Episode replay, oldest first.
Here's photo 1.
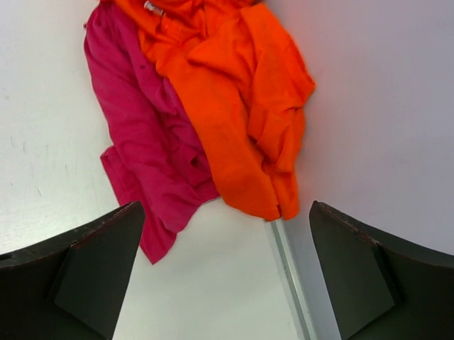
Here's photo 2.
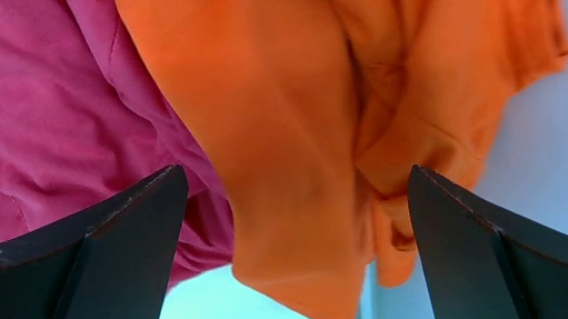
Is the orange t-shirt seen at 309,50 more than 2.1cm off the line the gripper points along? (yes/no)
No.
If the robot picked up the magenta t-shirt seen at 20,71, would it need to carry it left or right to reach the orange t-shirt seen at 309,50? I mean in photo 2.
right
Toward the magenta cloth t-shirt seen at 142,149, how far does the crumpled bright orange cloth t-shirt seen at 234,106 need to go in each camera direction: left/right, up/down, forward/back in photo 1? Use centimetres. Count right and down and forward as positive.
-11, 5, -1
